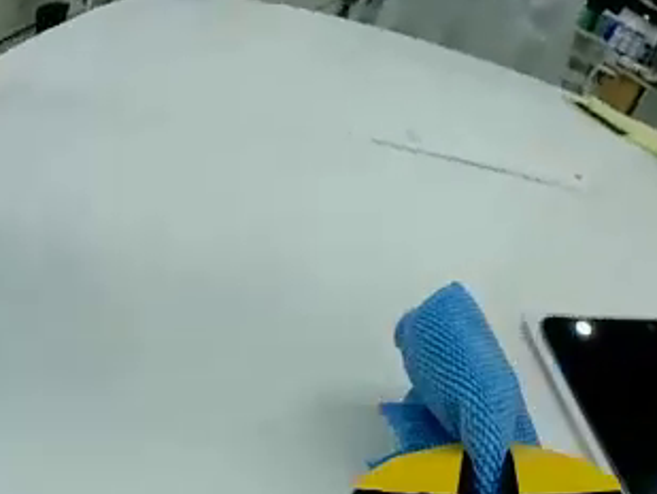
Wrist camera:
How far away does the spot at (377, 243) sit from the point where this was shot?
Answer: 26.2 centimeters from the camera.
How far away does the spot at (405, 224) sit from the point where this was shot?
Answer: 28.5 centimeters from the camera.
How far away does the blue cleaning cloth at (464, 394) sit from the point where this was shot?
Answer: 10.9 centimeters from the camera.
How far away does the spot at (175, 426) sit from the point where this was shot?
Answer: 15.1 centimeters from the camera.
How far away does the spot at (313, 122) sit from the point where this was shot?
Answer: 38.6 centimeters from the camera.
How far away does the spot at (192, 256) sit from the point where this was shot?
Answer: 22.5 centimeters from the camera.
